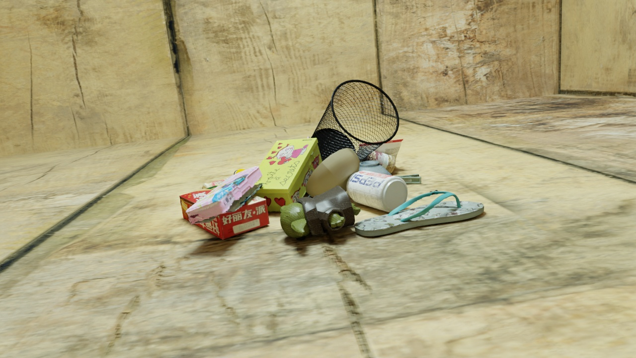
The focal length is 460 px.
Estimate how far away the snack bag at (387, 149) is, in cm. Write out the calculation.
Opposite edges: (374, 150), (396, 157)
Actual span ≈ 6.9 cm
Span in pixels = √((396 − 374)² + (157 − 150)²) = 23 px
Depth = focal length × actual span / span in pixels = 460 × 6.9 / 23 = 138.0 cm
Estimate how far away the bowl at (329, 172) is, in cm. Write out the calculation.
Opposite edges: (354, 151), (311, 196)
Actual span ≈ 14.9 cm
Span in pixels = √((354 − 311)² + (196 − 151)²) = 62 px
Depth = focal length × actual span / span in pixels = 460 × 14.9 / 62 = 110.5 cm
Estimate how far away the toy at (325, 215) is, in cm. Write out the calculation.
Opposite edges: (284, 232), (359, 208)
Actual span ≈ 15.2 cm
Span in pixels = √((359 − 284)² + (232 − 208)²) = 79 px
Depth = focal length × actual span / span in pixels = 460 × 15.2 / 79 = 88.5 cm
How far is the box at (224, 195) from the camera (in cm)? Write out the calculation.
Opposite edges: (186, 211), (261, 175)
Actual span ≈ 17.2 cm
Span in pixels = √((261 − 186)² + (211 − 175)²) = 83 px
Depth = focal length × actual span / span in pixels = 460 × 17.2 / 83 = 95.3 cm
